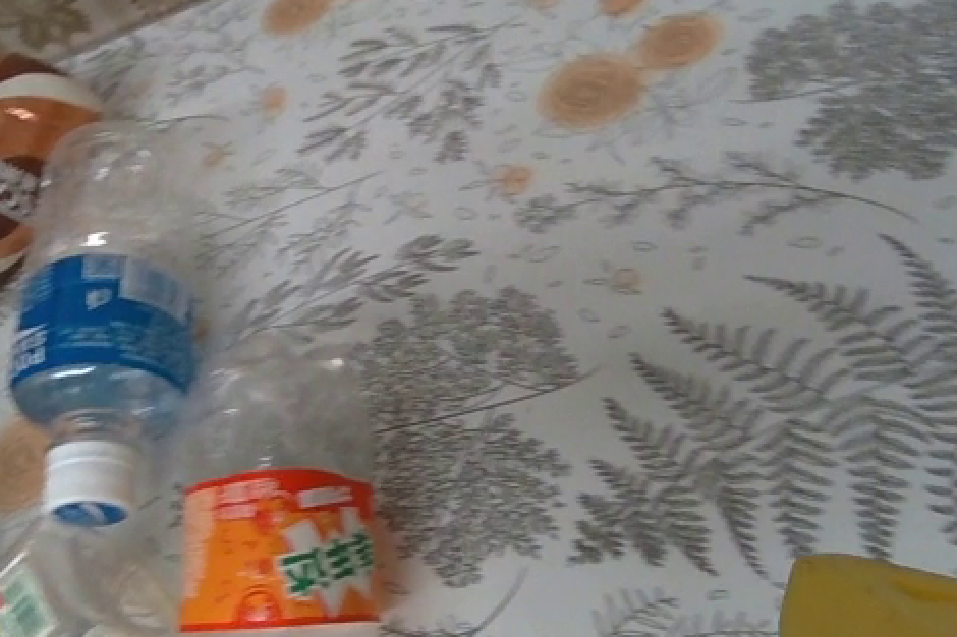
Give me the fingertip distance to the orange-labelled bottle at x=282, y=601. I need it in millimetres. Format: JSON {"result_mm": 127}
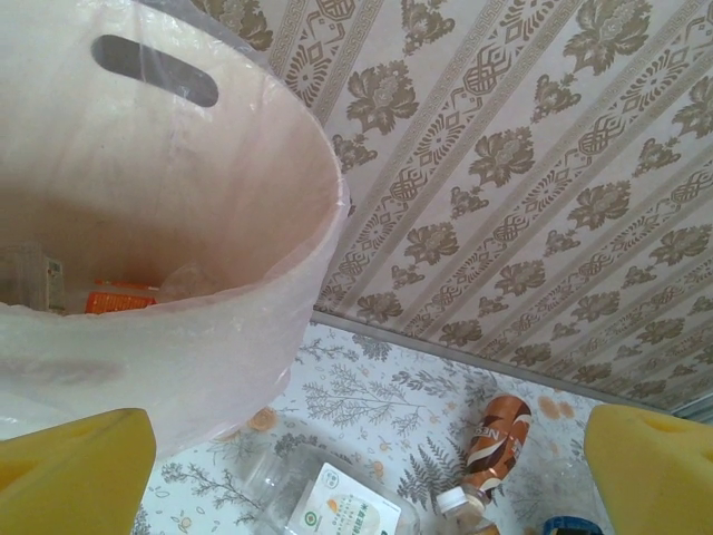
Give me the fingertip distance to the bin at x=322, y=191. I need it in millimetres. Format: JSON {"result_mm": 203}
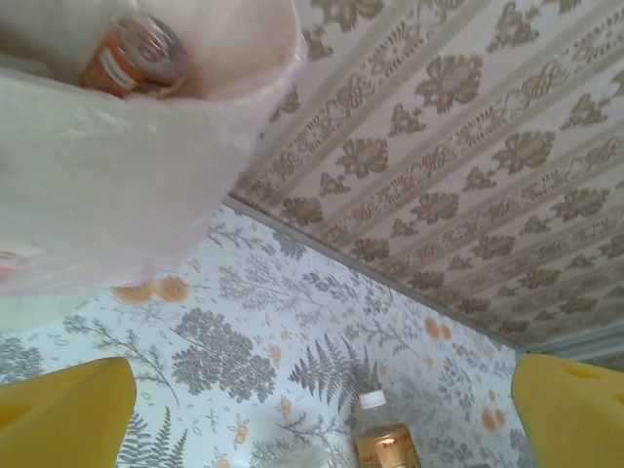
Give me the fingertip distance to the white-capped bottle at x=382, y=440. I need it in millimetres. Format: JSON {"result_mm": 369}
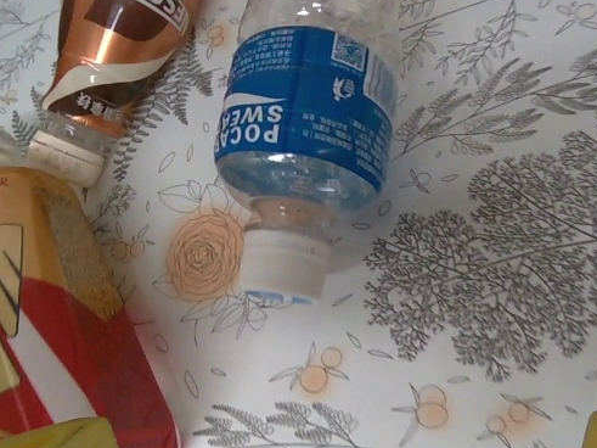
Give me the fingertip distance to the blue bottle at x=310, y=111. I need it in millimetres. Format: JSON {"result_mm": 100}
